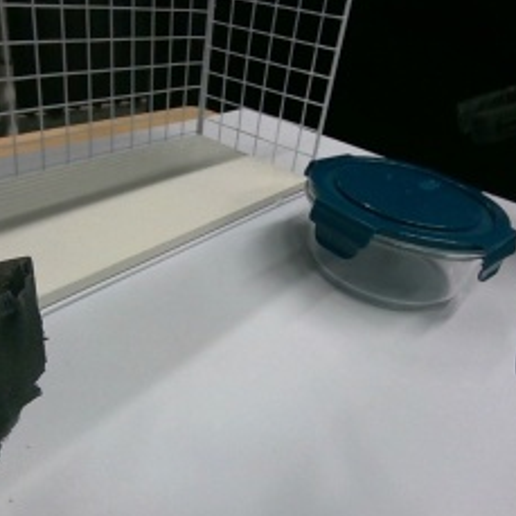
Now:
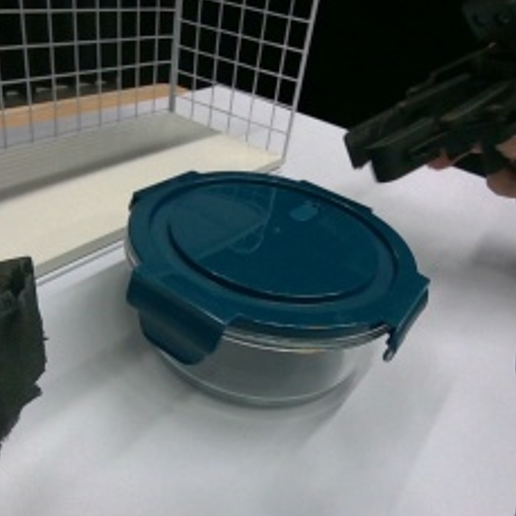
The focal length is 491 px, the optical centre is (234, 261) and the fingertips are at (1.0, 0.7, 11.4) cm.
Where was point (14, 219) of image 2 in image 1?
[53, 237]
